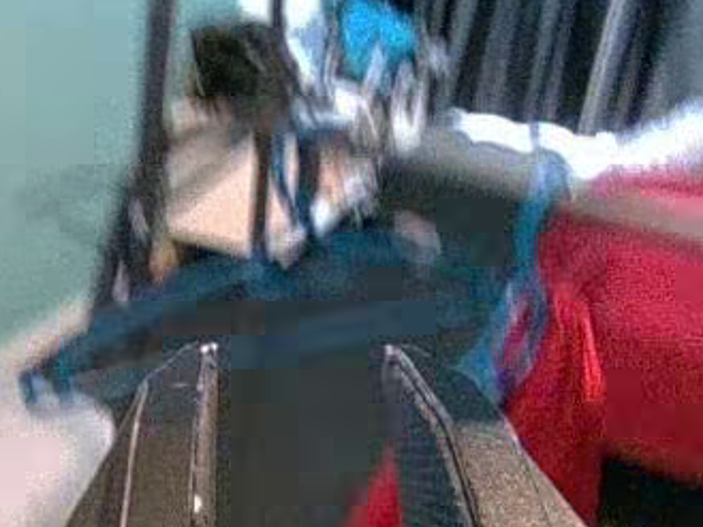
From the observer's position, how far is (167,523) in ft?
0.251

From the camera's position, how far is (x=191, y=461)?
0.273 ft

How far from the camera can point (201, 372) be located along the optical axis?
0.324ft

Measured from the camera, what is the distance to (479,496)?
83mm

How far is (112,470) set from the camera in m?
0.083

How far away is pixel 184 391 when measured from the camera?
94 millimetres

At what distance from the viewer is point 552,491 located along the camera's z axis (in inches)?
3.41
